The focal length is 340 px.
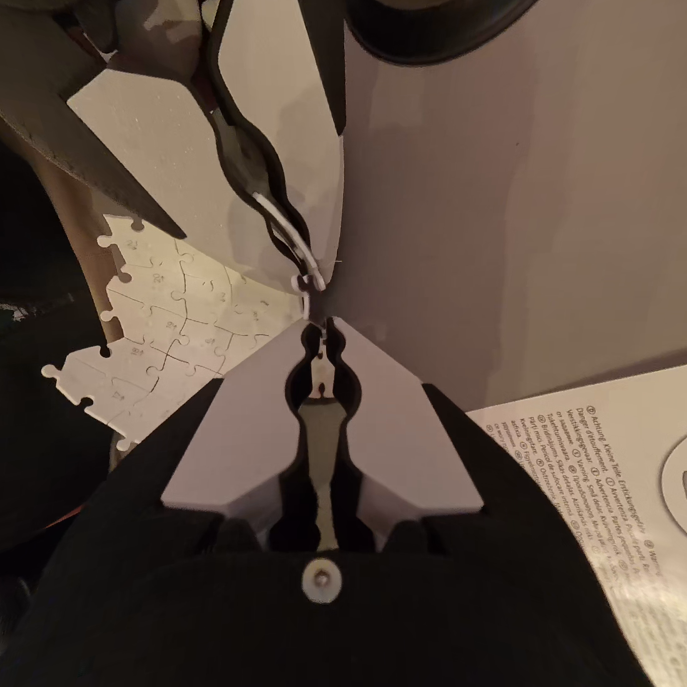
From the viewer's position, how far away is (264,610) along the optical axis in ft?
0.147

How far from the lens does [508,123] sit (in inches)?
4.98

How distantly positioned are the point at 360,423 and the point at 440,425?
0.019 m

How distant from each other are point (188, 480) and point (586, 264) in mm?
139

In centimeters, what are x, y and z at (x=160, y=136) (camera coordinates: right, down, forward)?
(-5.0, -5.6, 8.8)

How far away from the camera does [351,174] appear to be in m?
0.153

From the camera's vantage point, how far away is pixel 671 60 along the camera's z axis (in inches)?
4.24

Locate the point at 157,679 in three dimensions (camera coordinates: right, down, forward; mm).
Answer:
(-23, 41, 38)

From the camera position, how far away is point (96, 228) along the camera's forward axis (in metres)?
0.268

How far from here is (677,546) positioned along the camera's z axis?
120 mm

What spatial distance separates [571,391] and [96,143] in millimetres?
168

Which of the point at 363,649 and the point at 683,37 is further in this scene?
the point at 683,37

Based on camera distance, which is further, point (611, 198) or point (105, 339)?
point (105, 339)

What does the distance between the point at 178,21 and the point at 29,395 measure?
0.842 ft

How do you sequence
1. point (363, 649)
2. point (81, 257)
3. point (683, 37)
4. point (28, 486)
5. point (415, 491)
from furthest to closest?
point (81, 257)
point (28, 486)
point (683, 37)
point (415, 491)
point (363, 649)

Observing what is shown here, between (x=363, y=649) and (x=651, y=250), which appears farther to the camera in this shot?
(x=651, y=250)

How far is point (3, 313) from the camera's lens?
0.214 meters

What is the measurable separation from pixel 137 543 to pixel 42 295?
10.51 inches

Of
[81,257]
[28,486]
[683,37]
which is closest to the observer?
[683,37]

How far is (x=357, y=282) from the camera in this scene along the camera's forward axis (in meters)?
0.158

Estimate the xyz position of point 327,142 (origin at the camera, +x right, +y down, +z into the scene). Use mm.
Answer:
(-6, -64, 109)

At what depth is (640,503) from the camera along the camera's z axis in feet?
0.403

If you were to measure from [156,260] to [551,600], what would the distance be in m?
0.194
